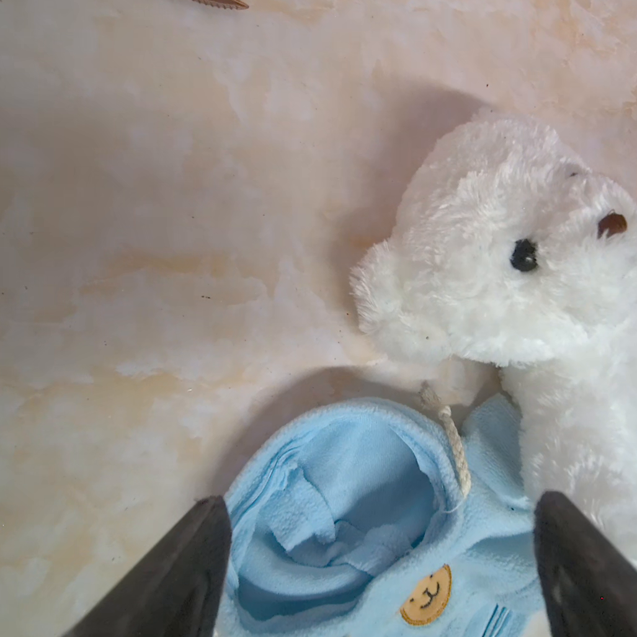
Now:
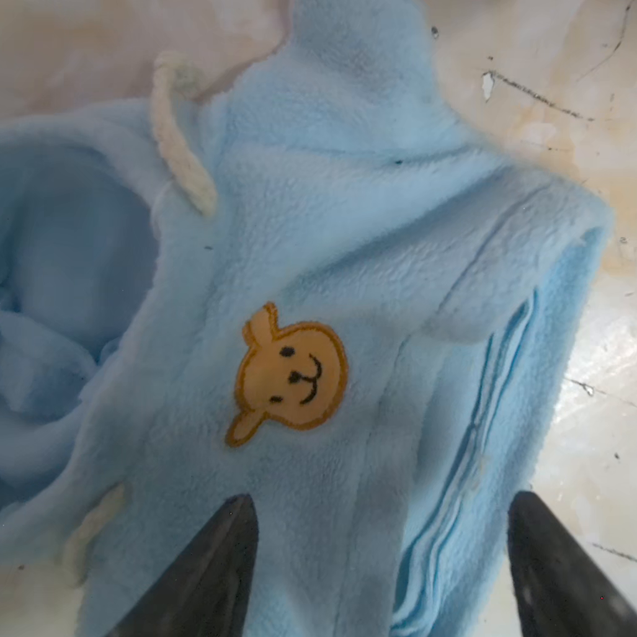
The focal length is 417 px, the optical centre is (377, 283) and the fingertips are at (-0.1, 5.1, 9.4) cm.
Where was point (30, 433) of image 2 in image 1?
[281, 565]
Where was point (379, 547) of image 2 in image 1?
out of view
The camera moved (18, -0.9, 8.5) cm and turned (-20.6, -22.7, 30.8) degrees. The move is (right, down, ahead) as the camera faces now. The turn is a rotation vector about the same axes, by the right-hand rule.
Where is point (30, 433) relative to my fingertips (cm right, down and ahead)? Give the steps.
In image 1: (281, 565)
Lens distortion: small
Corrected for the turn = (281, 565) rotated by (20.6, 22.7, -30.8) degrees = (549, 361)
Shift in x = 549 − 30 = 519 px
Pixels from centre = 549 − 377 = 172 px
Depth = (focal length × move right − pixels from centre × move ahead) ÷ shift = (417 × 18 − 172 × 8.5) ÷ 519 = (7506 − 1462) ÷ 519 = 6044 ÷ 519 = 11.6 cm
Right of the camera ≈ -9.7 cm
Down from the camera ≈ 4.0 cm
Offset = (right, down, depth) − fingertips = (-9.7, 4.0, 11.6) − (-0.1, 5.1, 9.4) = (-9.6, -1.1, 2.2) cm
If I closed now, would that point be between the fingertips? no
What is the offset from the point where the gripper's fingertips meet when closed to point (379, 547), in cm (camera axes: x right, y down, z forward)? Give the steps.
In image 1: out of view, so can't triangulate
Depth by eye ≈ 11.4 cm
Right of the camera ≈ 0.0 cm
Down from the camera ≈ 6.8 cm
Offset = (right, down, depth) − fingertips = (0.0, 6.8, 11.4) − (-0.1, 5.1, 9.4) = (0.1, 1.7, 2.0) cm
If I closed now, would that point be between the fingertips? no
